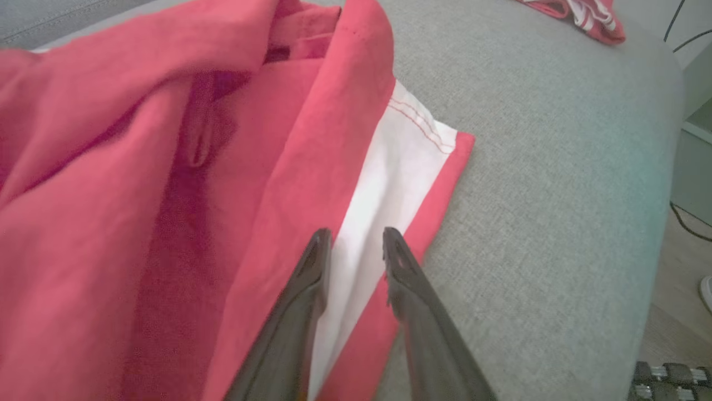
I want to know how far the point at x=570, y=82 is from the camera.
227 millimetres
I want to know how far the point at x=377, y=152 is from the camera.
121 millimetres
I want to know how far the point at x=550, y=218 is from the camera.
153 millimetres
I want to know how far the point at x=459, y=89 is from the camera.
194 millimetres
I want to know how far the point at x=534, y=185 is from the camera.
163 millimetres
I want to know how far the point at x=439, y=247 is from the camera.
131 millimetres
